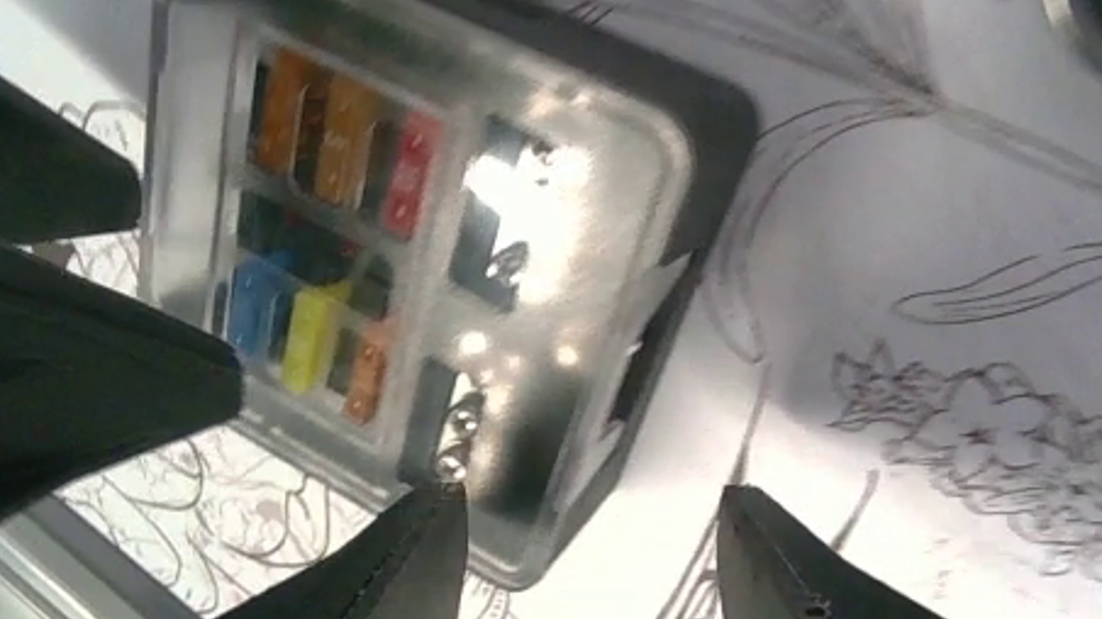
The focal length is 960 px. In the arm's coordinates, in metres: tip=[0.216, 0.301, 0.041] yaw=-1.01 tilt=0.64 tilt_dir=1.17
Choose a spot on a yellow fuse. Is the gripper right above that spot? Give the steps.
Yellow fuse: pixel (318, 305)
Where the gripper would land: (575, 499)
Offset right in the picture ~ -0.045 m
Offset up in the picture ~ 0.027 m
Picture right, in the arm's axes = (cos(yaw), sin(yaw)) = (cos(-1.01), sin(-1.01)) = (0.532, -0.847)
Picture up, in the arm's axes = (-sin(yaw), cos(yaw)) = (0.847, 0.532)
Move = offset right * picture right + offset up * picture up = -0.045 * (0.532, -0.847) + 0.027 * (0.847, 0.532) = (-0.001, 0.052) m
New position = tip + move = (0.216, 0.301) + (-0.001, 0.052) = (0.215, 0.353) m
Distance to move = sqrt((-0.001)**2 + 0.052**2) = 0.052 m
Lined up (within 0.02 m)? 0.052 >= 0.02, so no
